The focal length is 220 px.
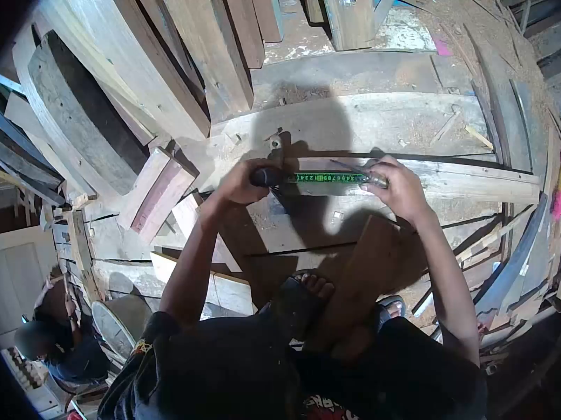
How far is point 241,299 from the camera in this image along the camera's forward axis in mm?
502

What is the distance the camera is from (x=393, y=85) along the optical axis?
1.410 feet

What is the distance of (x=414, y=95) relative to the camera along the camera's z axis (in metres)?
0.419

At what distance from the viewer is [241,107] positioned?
496 mm

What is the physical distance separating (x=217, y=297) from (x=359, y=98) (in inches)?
25.06

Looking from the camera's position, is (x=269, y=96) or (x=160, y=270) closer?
(x=269, y=96)

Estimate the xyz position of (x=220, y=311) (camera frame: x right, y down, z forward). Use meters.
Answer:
(-0.203, 0.332, 0.634)

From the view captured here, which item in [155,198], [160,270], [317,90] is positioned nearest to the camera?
[317,90]

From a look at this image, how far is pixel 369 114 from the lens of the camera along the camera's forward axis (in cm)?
45.8

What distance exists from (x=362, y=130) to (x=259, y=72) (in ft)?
1.044

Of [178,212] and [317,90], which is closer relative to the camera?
[317,90]

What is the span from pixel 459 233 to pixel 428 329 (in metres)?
0.319

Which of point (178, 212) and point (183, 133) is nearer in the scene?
point (183, 133)

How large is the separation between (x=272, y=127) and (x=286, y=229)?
0.260m

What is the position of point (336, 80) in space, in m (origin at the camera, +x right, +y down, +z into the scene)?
(0.135, -0.329, 0.460)

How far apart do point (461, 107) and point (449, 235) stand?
36.5 centimetres

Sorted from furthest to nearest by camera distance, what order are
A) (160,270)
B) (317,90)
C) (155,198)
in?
(160,270)
(155,198)
(317,90)

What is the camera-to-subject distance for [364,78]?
1.461ft

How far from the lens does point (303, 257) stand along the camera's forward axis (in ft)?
1.823

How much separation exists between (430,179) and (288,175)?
1.061 feet

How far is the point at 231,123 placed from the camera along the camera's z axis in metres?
0.535

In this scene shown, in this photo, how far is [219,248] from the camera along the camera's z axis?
0.518m

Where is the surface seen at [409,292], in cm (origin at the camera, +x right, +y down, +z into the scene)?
(36.6, 24.2, 50.5)
